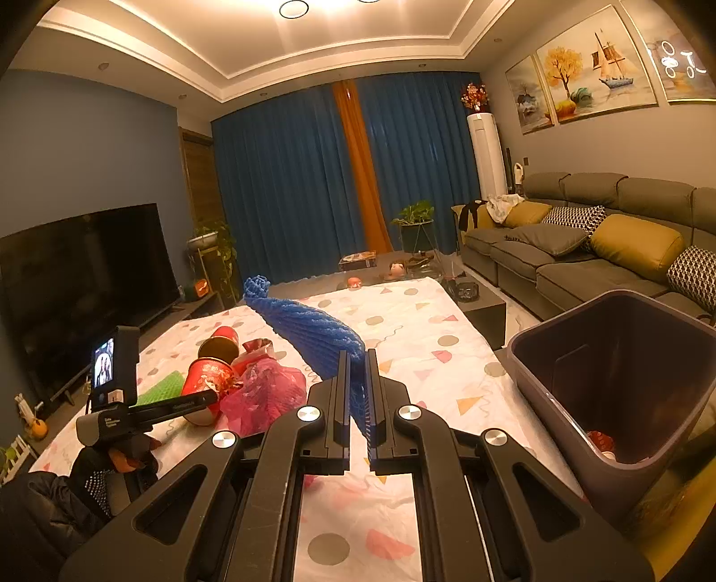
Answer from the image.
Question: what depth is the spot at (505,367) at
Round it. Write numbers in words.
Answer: Twelve inches

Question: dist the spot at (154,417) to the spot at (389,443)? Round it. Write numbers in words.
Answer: Nine inches

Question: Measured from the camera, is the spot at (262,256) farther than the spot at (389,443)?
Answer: Yes

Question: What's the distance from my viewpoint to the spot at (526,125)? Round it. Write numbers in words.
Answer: Eighty-five inches

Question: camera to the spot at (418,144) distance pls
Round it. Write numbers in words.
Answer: One hundred sixteen inches

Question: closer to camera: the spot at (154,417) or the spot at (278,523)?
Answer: The spot at (278,523)

